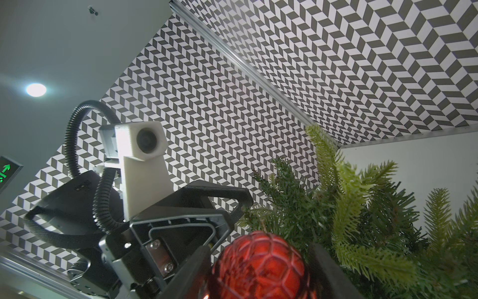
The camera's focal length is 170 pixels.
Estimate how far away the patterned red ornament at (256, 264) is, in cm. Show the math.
Physical size ≈ 4.0 cm
Opposite edges: (213, 264), (304, 264)
Size in the image = 304 - 213 = 91 px
Distance from the camera = focal length * physical size / size in the image = 170 * 4.0 / 91 = 7.5 cm
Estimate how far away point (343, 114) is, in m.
0.63
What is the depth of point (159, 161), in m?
0.17
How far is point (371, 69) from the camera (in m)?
0.43
